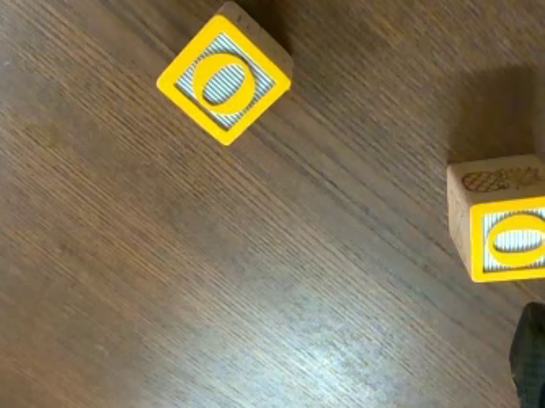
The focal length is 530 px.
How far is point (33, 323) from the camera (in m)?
0.252
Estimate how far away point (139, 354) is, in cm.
25.1
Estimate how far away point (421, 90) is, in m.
0.182
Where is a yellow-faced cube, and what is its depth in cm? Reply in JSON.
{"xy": [224, 79], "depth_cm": 15.9}
